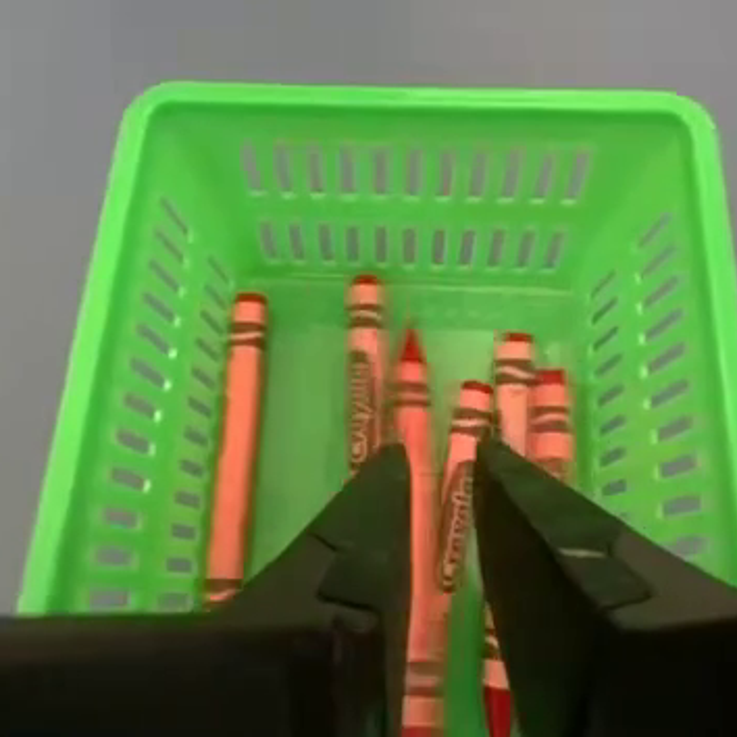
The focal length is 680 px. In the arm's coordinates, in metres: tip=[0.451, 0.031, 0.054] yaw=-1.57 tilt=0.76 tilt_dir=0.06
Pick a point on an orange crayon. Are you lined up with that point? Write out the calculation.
Orange crayon: pixel (225, 558)
Where the gripper would land, going straight down: (434, 532)
Offset right in the picture ~ -0.046 m
Offset up in the picture ~ -0.006 m
Picture right, in the arm's axes = (cos(yaw), sin(yaw)) = (cos(-1.57), sin(-1.57)) = (0.001, -1.000)
Picture up, in the arm's axes = (-sin(yaw), cos(yaw)) = (1.000, 0.001)
Move = offset right * picture right + offset up * picture up = -0.046 * (0.001, -1.000) + (-0.006) * (1.000, 0.001) = (-0.006, 0.046) m
Target = tip + move = (0.451, 0.031) + (-0.006, 0.046) = (0.445, 0.077) m
Distance to move = sqrt((-0.006)**2 + 0.046**2) = 0.046 m
Lined up (within 0.02 m)? 0.046 >= 0.02, so no
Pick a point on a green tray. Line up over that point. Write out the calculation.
Green tray: pixel (527, 205)
Where the gripper would land, going straight down: (434, 532)
Offset right in the picture ~ 0.022 m
Offset up in the picture ~ 0.068 m
Picture right, in the arm's axes = (cos(yaw), sin(yaw)) = (cos(-1.57), sin(-1.57)) = (0.001, -1.000)
Picture up, in the arm's axes = (-sin(yaw), cos(yaw)) = (1.000, 0.001)
Move = offset right * picture right + offset up * picture up = 0.022 * (0.001, -1.000) + 0.068 * (1.000, 0.001) = (0.068, -0.022) m
Target = tip + move = (0.451, 0.031) + (0.068, -0.022) = (0.519, 0.009) m
Distance to move = sqrt(0.068**2 + (-0.022)**2) = 0.071 m
Lined up before the move (within 0.02 m)? 0.071 >= 0.02, so no
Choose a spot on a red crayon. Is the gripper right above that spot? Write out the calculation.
Red crayon: pixel (421, 717)
Where the gripper would land, going straight down: (434, 532)
Offset right in the picture ~ -0.004 m
Offset up in the picture ~ -0.037 m
Picture right, in the arm's axes = (cos(yaw), sin(yaw)) = (cos(-1.57), sin(-1.57)) = (0.001, -1.000)
Picture up, in the arm's axes = (-sin(yaw), cos(yaw)) = (1.000, 0.001)
Move = offset right * picture right + offset up * picture up = -0.004 * (0.001, -1.000) + (-0.037) * (1.000, 0.001) = (-0.037, 0.004) m
Target = tip + move = (0.451, 0.031) + (-0.037, 0.004) = (0.414, 0.035) m
Distance to move = sqrt((-0.037)**2 + 0.004**2) = 0.037 m
Lined up (within 0.02 m)? 0.037 >= 0.02, so no
